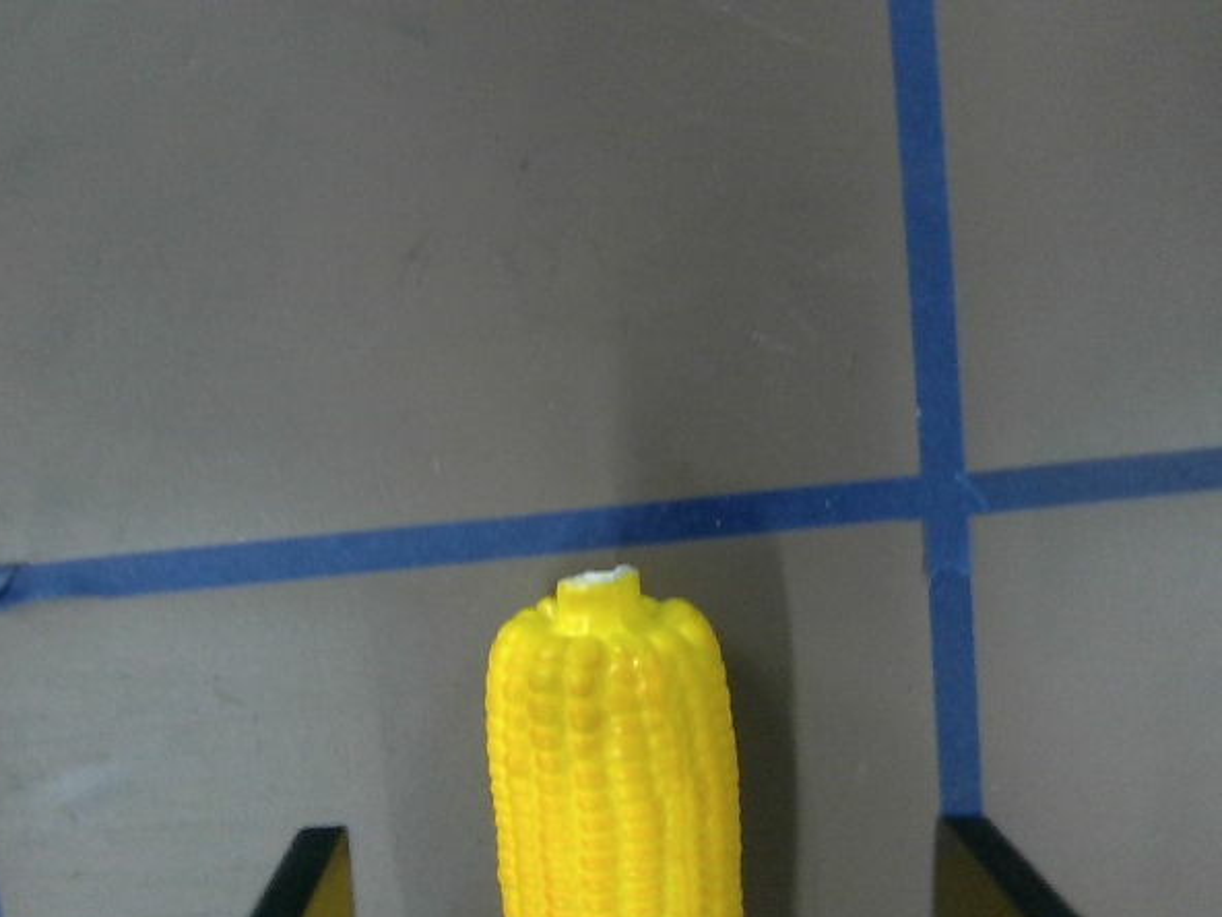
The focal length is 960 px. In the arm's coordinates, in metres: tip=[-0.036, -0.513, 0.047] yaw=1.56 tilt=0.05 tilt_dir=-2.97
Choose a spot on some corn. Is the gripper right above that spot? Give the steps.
Corn: pixel (614, 775)
Where the gripper would land: (631, 802)
Gap right in the picture ≈ -0.003 m
Gap up in the picture ≈ 0.005 m
Picture right, in the arm's axes = (cos(yaw), sin(yaw)) = (cos(1.56), sin(1.56)) = (0.011, 1.000)
Picture up, in the arm's axes = (-sin(yaw), cos(yaw)) = (-1.000, 0.011)
Move = gap right × picture right + gap up × picture up = -0.003 × (0.011, 1.000) + 0.005 × (-1.000, 0.011) = (-0.005, -0.003) m
Goal = tip + move = (-0.036, -0.513) + (-0.005, -0.003) = (-0.041, -0.516) m
Distance to move = √((-0.005)² + (-0.003)²) = 0.006 m
Lined up (within 0.02 m)? 0.006 < 0.02, so yes
